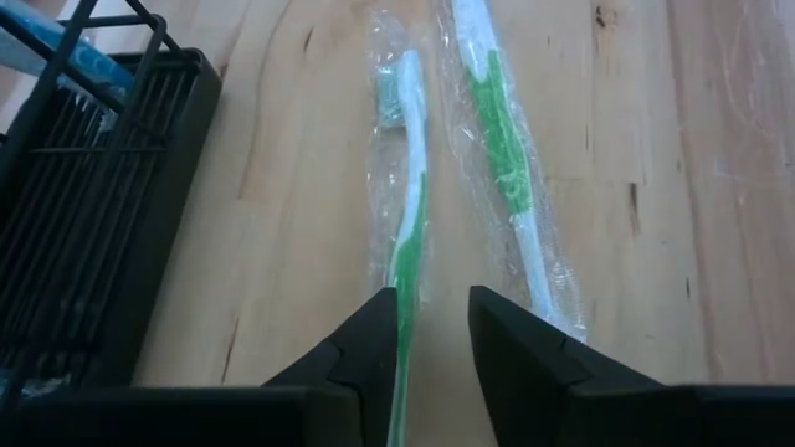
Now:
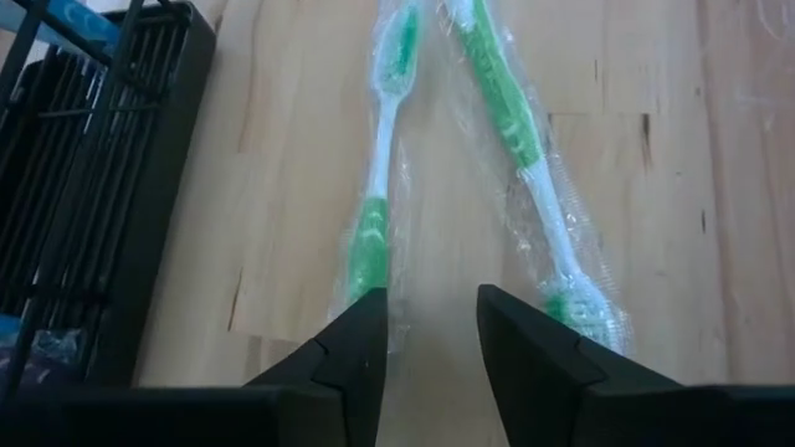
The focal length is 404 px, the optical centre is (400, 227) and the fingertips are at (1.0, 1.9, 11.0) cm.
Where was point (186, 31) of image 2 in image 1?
[195, 77]
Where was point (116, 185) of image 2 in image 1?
[112, 228]
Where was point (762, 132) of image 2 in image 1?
[736, 206]
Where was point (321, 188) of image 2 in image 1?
[323, 236]
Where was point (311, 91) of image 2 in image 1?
[315, 141]
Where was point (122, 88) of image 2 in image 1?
[129, 130]
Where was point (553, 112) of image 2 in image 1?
[549, 176]
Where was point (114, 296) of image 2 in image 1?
[107, 334]
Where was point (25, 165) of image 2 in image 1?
[14, 201]
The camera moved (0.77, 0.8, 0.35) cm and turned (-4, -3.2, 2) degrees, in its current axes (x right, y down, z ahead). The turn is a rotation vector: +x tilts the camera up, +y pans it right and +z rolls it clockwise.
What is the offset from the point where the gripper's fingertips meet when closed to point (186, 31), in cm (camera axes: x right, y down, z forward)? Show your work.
Same point in image 1: (195, 77)
Lens distortion: small
With the camera's turn undone = (195, 77) rotated by (4, 3.2, -2) degrees = (212, 56)
Shift in x = 212 - 186 = 26 px
Pixels from centre = 212 - 400 = -188 px
Depth = (focal length * move right - pixels from centre * move ahead) / shift = (404 * 0.77 - (-188) * 0.35) / 26 = (311.08 - (-65.8)) / 26 = 376.88 / 26 = 14.5 cm
Right of the camera = (x - centre x) * depth / focal length = (186 - 400) * 14.5 / 404 = -7.7 cm
Down from the camera = (y - centre y) * depth / focal length = (31 - 227) * 14.5 / 404 = -7.0 cm
From the fingertips = (right, down, depth) - fingertips = (-7.7, -7.0, 14.5) - (1.0, 1.9, 11.0) = (-8.7, -8.9, 3.5) cm
Between the fingers? no
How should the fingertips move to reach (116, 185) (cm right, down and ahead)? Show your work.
Same point in image 1: (112, 228)
Lens distortion: small
With the camera's turn undone = (112, 228) rotated by (4, 3.2, -2) degrees = (144, 210)
Shift in x = 144 - 116 = 28 px
Pixels from centre = 144 - 400 = -256 px
Depth = (focal length * move right - pixels from centre * move ahead) / shift = (404 * 0.77 - (-256) * 0.35) / 28 = (311.08 - (-89.6)) / 28 = 400.68 / 28 = 14.3 cm
Right of the camera = (x - centre x) * depth / focal length = (116 - 400) * 14.3 / 404 = -10.1 cm
Down from the camera = (y - centre y) * depth / focal length = (185 - 227) * 14.3 / 404 = -1.5 cm
From the fingertips = (right, down, depth) - fingertips = (-10.1, -1.5, 14.3) - (1.0, 1.9, 11.0) = (-11.1, -3.4, 3.3) cm
Between the fingers? no
